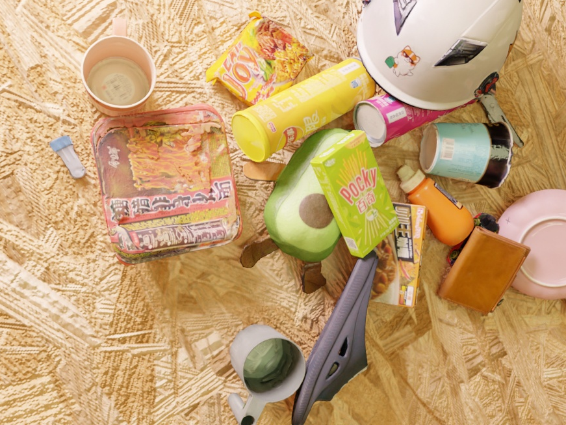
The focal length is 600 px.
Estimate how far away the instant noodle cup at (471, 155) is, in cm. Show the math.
Opposite edges: (419, 153), (512, 153)
Real size across the view ~ 14.6 cm
Size in the image = 512 - 419 = 93 px
Distance = focal length * real size / size in the image = 600 * 14.6 / 93 = 94.2 cm
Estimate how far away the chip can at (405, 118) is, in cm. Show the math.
Opposite edges: (371, 146), (474, 99)
Real size across the view ~ 17.0 cm
Size in the image = sqrt((474 - 371)**2 + (146 - 99)**2) = 113 px
Distance = focal length * real size / size in the image = 600 * 17.0 / 113 = 90.3 cm
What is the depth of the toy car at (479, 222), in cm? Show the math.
Opposite edges: (447, 256), (496, 220)
Real size across the view ~ 10.0 cm
Size in the image = sqrt((496 - 447)**2 + (256 - 220)**2) = 61 px
Distance = focal length * real size / size in the image = 600 * 10.0 / 61 = 98.4 cm
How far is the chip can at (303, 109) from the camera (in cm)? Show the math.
Opposite edges: (237, 143), (365, 69)
Real size across the view ~ 20.5 cm
Size in the image = sqrt((365 - 237)**2 + (143 - 69)**2) = 148 px
Distance = focal length * real size / size in the image = 600 * 20.5 / 148 = 83.1 cm
